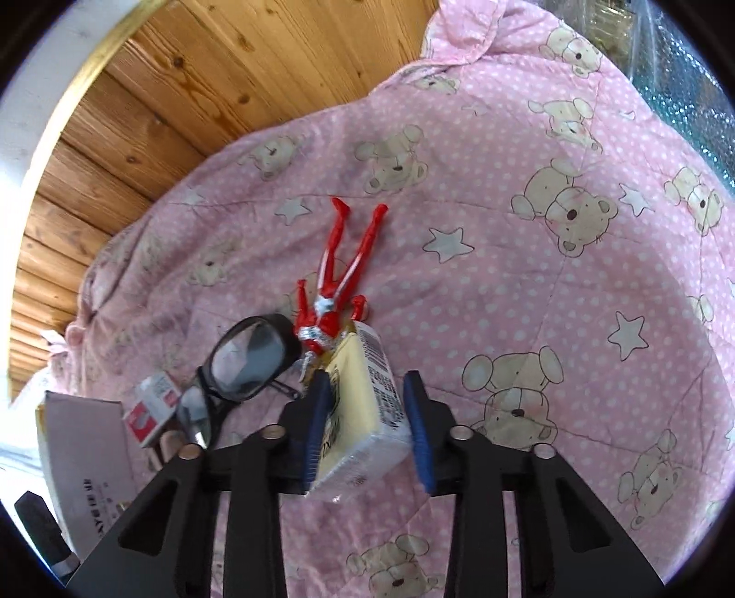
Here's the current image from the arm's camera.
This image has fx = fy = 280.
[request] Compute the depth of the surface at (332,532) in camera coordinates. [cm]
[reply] 12.8 cm.
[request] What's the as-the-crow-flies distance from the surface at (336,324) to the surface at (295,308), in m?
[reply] 0.032 m.
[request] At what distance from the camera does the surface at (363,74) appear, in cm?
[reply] 21.5 cm.
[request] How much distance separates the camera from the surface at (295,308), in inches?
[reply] 6.7 in.
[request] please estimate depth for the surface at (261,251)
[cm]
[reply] 19.0 cm.
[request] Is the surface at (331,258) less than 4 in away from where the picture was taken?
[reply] No.
